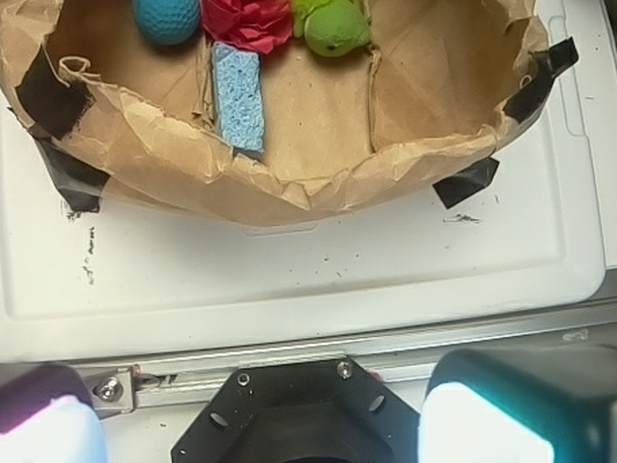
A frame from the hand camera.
Question: Range to pixel (x=413, y=345) (inches)? Round it. Tell me briefly.
Answer: Depth: 11 inches.

Question: the depth at pixel (x=56, y=349) (inches)? Round it. Answer in a sentence.
Answer: It's roughly 10 inches from the lens.

Question: What depth would a depth sensor at the camera report for the blue sponge near (x=237, y=95) (inches)? Round it. Answer in a sentence.
Answer: The depth is 10 inches.

Question: Tell me how far into the scene the paper bag near (x=240, y=182) sits, measured from the camera. Measure in inches. Round it. Tell me briefly.
Answer: 6 inches.

Question: Compare the depth of pixel (x=131, y=444) and pixel (x=114, y=106). Which is farther? Answer in a sentence.
Answer: I'd go with pixel (x=131, y=444).

